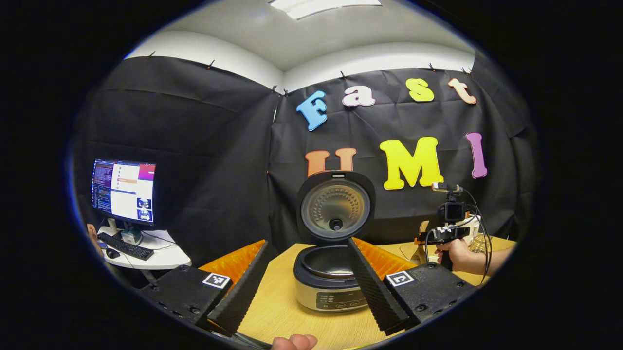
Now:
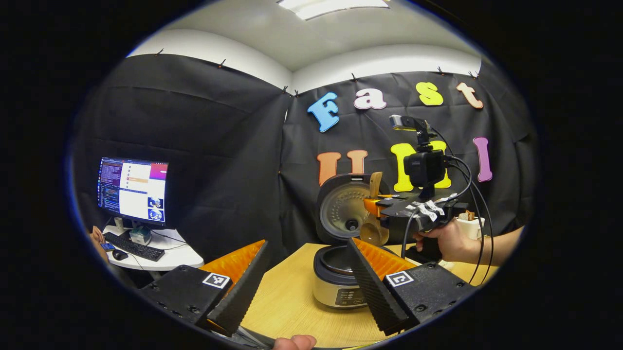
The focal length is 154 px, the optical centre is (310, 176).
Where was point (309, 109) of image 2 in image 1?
[298, 107]
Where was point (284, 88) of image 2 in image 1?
[273, 88]
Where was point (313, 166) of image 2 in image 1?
[301, 165]
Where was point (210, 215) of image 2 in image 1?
[199, 216]
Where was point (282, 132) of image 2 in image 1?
[270, 132]
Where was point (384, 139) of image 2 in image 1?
[373, 136]
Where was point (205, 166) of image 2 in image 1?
[193, 167]
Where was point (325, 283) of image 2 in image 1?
[304, 285]
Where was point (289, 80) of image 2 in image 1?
[279, 80]
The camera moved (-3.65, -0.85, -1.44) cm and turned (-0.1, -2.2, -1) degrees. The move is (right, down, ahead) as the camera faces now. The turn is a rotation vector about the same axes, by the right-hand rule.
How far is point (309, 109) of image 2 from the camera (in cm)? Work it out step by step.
Same point in image 1: (298, 107)
Lens distortion: too large to triangulate
Estimated depth ≈ 113.1 cm
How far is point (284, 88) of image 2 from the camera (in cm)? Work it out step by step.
Same point in image 1: (273, 88)
Lens distortion: too large to triangulate
Estimated depth ≈ 117.8 cm
